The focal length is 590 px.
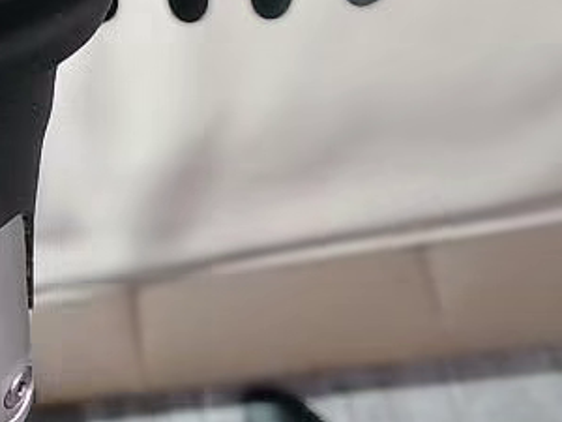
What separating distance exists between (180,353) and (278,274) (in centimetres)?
10.0

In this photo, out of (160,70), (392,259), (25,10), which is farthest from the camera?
(392,259)

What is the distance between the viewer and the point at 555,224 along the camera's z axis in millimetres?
424

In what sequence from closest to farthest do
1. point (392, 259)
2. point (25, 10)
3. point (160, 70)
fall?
point (25, 10) → point (160, 70) → point (392, 259)

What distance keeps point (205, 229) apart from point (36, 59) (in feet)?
1.051

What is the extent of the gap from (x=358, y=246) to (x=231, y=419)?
12.89 inches

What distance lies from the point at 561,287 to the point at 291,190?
20.1 cm

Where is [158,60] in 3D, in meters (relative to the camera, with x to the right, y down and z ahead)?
(-0.065, -0.080, 0.305)

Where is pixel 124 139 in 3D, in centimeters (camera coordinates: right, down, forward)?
(-8.7, -4.0, 32.2)

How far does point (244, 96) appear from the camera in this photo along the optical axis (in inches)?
12.40

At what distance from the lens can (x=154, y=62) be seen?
0.305 metres

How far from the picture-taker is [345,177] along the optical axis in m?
0.351

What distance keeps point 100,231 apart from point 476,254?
0.825ft

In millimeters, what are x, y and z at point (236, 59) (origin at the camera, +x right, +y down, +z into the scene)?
(-23, -80, 307)

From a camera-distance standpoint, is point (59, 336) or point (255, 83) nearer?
point (255, 83)

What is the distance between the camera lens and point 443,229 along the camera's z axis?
409 mm

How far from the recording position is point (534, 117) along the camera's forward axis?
335 millimetres

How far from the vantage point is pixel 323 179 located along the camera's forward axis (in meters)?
0.352

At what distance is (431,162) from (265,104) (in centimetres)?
10.0

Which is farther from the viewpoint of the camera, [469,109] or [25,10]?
[469,109]

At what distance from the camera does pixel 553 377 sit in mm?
646

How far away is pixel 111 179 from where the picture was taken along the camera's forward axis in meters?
0.337

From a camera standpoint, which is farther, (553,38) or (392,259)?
(392,259)
